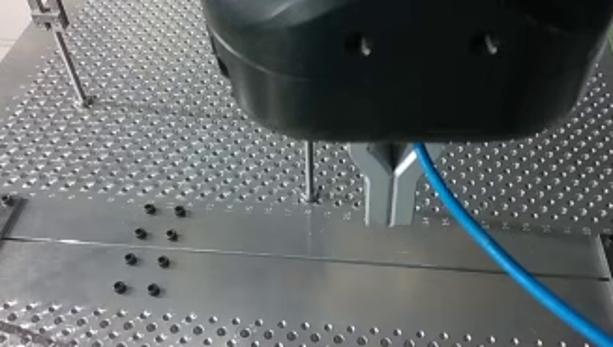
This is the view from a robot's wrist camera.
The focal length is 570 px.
Q: What's the distance to point (280, 248) from the camera position in cm? Answer in a sentence.
A: The depth at point (280, 248) is 55.1 centimetres.
Q: What's the distance to point (120, 321) from the camera position in cm? Answer in a sentence.
A: The depth at point (120, 321) is 50.3 centimetres.
Q: What's the distance to point (139, 104) from the camera position in cm? Answer in a sentence.
A: The depth at point (139, 104) is 69.7 centimetres.
Q: What's the distance to point (233, 134) from the camera position in cm? Answer in a sentence.
A: The depth at point (233, 134) is 66.0 centimetres.
Q: What's the distance to point (439, 165) from the camera position in cm? Answer in a sentence.
A: The depth at point (439, 165) is 62.0 centimetres.
Q: What's the distance to point (124, 254) from the camera position in cm? Answer in a sentence.
A: The depth at point (124, 254) is 55.0 centimetres.
